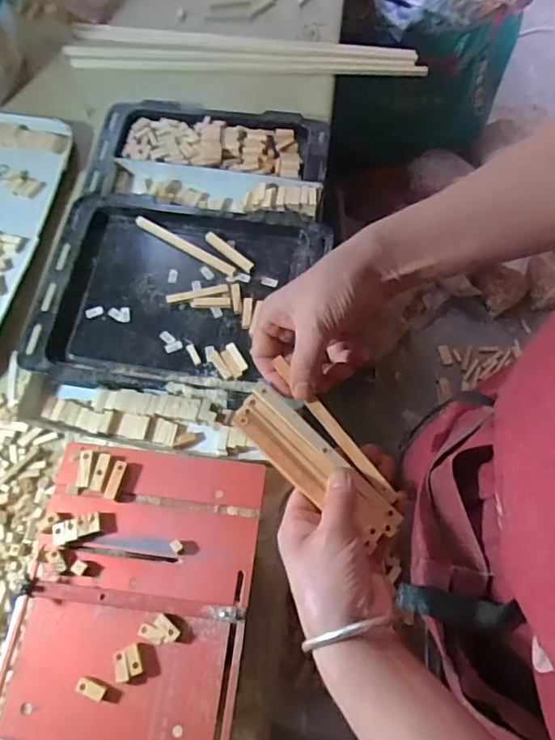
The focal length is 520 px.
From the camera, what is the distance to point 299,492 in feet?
1.317

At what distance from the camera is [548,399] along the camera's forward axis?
9.60 inches

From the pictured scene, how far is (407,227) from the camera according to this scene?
379mm

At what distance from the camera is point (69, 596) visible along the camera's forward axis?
1.423 feet

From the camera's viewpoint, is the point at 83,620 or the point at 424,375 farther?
the point at 424,375

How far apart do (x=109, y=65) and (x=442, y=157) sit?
82.1 centimetres

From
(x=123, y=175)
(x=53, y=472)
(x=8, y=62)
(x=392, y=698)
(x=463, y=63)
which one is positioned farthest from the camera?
(x=463, y=63)

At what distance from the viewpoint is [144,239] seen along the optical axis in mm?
690

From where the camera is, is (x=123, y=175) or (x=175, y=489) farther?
(x=123, y=175)

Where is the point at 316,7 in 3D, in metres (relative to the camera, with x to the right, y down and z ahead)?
(0.071, -0.653, 0.932)

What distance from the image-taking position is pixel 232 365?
0.615 m

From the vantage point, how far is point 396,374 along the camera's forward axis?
131.8 cm

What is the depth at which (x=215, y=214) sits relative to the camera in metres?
0.679

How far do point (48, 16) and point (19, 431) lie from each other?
2.545 feet

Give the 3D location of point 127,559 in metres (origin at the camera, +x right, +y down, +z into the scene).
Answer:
(-0.133, 0.167, 0.458)

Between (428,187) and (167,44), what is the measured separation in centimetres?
71.0

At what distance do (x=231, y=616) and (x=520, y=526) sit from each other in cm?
26.1

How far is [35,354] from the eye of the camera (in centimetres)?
62.1

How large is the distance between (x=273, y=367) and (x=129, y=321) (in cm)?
29.5

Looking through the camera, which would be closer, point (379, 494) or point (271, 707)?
point (379, 494)

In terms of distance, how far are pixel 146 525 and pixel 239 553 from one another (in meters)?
0.090

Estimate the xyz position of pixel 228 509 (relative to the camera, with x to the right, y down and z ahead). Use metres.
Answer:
(-0.045, 0.128, 0.475)

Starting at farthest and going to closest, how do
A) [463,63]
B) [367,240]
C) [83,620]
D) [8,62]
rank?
[463,63], [8,62], [83,620], [367,240]
